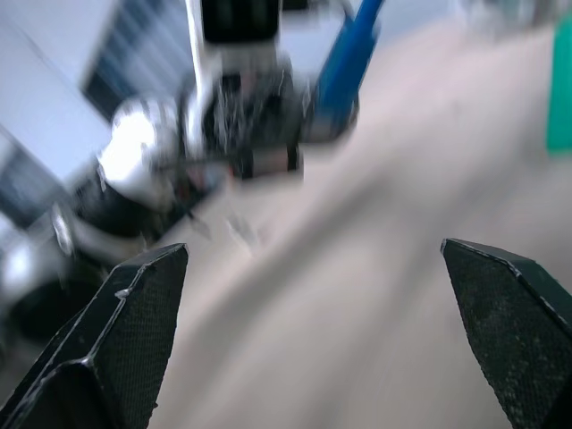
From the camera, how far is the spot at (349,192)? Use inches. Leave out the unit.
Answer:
13.5
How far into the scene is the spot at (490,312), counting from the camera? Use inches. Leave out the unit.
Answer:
3.1
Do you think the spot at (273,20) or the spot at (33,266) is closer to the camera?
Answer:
spot at (273,20)
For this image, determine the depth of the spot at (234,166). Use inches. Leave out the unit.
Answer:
6.8
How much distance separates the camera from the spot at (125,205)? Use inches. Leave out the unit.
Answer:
10.1
